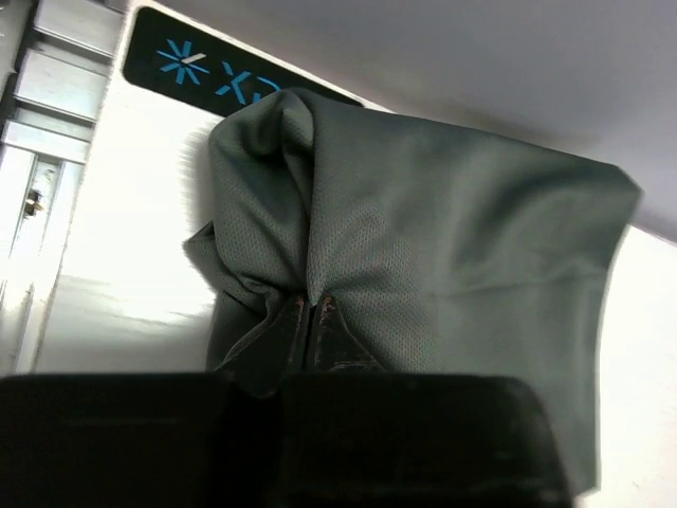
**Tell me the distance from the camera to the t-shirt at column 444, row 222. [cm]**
around 18.4 centimeters

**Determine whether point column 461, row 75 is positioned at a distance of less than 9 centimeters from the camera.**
nope

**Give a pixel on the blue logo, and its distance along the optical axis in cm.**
column 190, row 69, 16.9 centimeters

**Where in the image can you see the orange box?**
no orange box in view

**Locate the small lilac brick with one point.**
not found

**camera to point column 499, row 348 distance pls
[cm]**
around 20.7 centimeters

